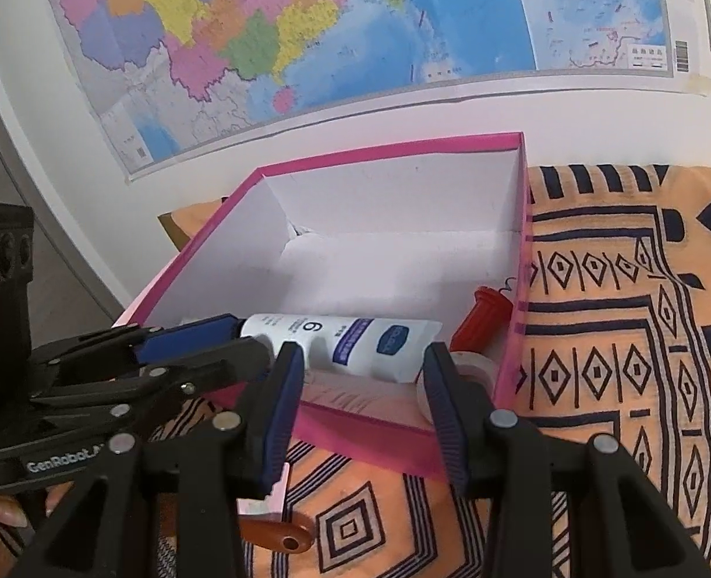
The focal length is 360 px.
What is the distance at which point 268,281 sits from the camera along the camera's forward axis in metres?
0.41

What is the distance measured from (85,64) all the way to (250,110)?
443 millimetres

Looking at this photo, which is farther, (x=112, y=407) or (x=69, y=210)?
(x=69, y=210)

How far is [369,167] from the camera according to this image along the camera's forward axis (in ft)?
1.08

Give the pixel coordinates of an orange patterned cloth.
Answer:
(667, 363)

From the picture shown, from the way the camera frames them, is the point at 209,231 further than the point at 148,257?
No

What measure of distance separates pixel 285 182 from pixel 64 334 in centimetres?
132.7

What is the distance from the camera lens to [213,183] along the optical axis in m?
0.53

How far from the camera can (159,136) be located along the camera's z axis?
0.50 metres

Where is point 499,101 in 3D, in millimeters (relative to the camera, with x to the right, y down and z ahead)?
(130, -166, 272)

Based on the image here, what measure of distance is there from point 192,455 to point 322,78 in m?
0.37

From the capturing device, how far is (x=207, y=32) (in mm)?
325

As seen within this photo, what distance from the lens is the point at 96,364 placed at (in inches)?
5.82

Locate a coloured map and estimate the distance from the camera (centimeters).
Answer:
(317, 2), 26.1 centimeters

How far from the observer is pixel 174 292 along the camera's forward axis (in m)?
0.31

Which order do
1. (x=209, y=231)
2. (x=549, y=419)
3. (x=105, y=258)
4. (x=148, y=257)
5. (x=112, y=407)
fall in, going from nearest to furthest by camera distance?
(x=112, y=407)
(x=549, y=419)
(x=209, y=231)
(x=148, y=257)
(x=105, y=258)

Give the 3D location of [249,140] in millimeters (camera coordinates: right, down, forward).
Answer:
(-144, -197, 438)

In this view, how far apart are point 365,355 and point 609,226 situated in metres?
0.27

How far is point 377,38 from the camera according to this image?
27.2cm
